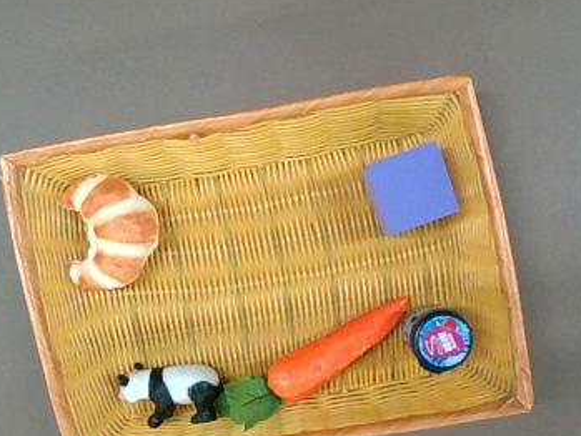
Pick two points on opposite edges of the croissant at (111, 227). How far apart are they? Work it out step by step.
Real size ≈ 9.5 cm
Edge pixels: (105, 176), (118, 286)
Size in the image = √((118 − 105)² + (286 − 176)²) = 111 px
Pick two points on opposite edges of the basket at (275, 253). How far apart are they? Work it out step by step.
Real size ≈ 39.7 cm
Edge pixels: (31, 323), (508, 239)
Size in the image = √((508 − 31)² + (323 − 239)²) = 484 px
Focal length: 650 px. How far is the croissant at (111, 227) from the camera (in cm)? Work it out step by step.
Depth = focal length × real size / size in the image = 650 × 9.5 / 111 = 55.6 cm
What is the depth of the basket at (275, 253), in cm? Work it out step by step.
Depth = focal length × real size / size in the image = 650 × 39.7 / 484 = 53.3 cm
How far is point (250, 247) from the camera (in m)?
0.59
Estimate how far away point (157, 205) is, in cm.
58.4
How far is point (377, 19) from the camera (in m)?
0.58
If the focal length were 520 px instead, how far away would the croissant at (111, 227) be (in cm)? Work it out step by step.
Depth = focal length × real size / size in the image = 520 × 9.5 / 111 = 44.5 cm
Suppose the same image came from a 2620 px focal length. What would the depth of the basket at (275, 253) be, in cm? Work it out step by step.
Depth = focal length × real size / size in the image = 2620 × 39.7 / 484 = 214.9 cm
